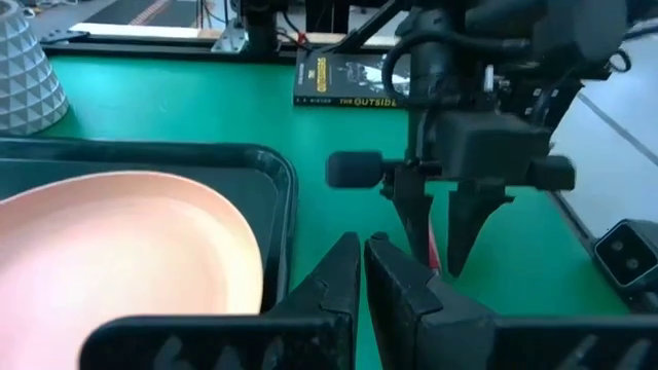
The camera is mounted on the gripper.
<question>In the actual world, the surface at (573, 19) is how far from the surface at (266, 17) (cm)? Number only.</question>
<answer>50.4</answer>
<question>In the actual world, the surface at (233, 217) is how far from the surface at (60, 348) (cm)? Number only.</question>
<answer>14.7</answer>
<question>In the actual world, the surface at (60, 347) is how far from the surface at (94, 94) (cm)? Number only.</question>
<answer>43.4</answer>
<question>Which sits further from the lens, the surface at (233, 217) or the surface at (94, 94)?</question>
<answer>surface at (94, 94)</answer>
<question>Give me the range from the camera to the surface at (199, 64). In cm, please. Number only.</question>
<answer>62.2</answer>
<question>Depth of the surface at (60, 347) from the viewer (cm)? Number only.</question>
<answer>22.7</answer>
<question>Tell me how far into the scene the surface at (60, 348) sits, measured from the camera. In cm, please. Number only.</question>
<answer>22.7</answer>
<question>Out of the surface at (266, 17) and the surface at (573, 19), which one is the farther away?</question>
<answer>surface at (266, 17)</answer>
